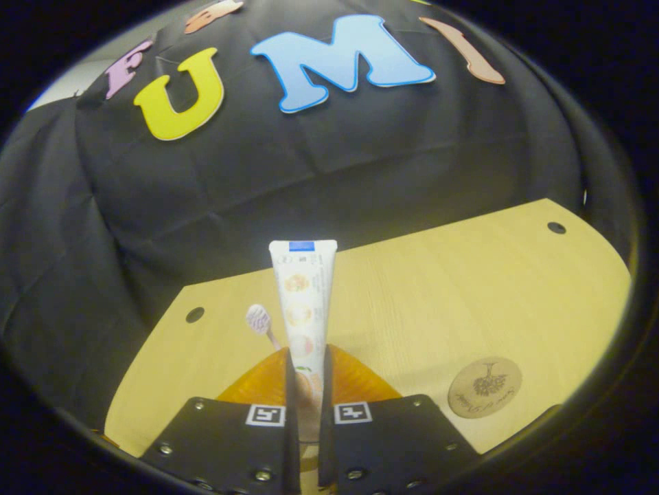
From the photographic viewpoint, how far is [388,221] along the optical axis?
1.704 ft

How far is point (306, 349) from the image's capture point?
0.116m

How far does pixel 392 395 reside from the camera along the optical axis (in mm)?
77

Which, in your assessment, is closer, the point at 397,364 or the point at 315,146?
the point at 397,364

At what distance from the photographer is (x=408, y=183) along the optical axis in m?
0.466

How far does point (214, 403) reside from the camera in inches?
2.28

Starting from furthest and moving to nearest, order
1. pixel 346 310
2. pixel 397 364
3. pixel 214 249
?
pixel 214 249
pixel 346 310
pixel 397 364

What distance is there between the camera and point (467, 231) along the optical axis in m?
0.429

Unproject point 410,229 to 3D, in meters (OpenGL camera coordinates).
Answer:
(0.203, 0.050, -0.524)

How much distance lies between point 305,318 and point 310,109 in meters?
0.481

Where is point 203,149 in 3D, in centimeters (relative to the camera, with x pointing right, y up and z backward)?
(-30.3, 28.0, -42.8)

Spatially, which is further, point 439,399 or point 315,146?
point 315,146

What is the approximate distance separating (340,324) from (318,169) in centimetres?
36.8

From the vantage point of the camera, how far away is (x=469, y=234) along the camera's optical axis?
419mm

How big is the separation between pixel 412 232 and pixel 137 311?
37.94 inches

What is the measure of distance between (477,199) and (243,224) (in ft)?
2.006

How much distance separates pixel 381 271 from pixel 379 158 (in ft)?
0.908

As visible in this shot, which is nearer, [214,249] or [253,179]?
[253,179]

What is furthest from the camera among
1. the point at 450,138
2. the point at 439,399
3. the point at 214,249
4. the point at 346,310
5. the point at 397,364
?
the point at 214,249

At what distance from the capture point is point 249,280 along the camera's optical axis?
51.2 centimetres

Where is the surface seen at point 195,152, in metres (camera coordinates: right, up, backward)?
(-0.327, 0.277, -0.429)

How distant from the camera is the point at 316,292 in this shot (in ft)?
0.365

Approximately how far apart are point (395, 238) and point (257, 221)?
1.112ft
